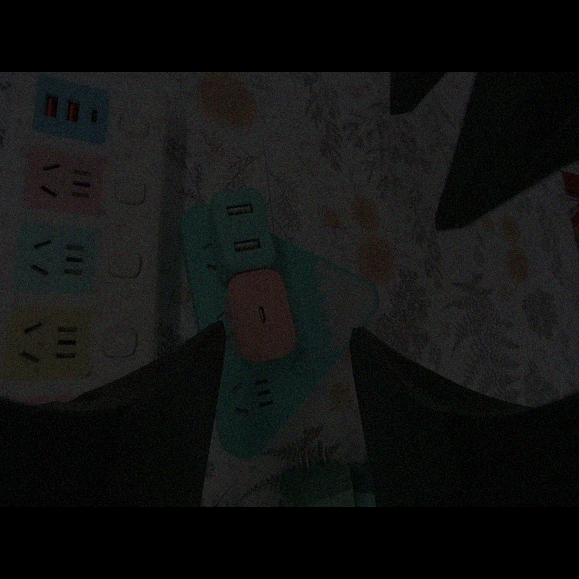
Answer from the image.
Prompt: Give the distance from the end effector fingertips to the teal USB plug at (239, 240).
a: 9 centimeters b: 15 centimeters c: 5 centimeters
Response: c

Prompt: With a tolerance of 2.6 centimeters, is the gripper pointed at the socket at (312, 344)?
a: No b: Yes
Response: a

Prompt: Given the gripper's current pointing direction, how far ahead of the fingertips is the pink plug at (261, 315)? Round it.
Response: 2 centimeters

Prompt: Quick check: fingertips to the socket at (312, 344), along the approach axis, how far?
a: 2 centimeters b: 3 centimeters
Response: b

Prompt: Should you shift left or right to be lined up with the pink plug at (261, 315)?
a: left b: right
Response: a

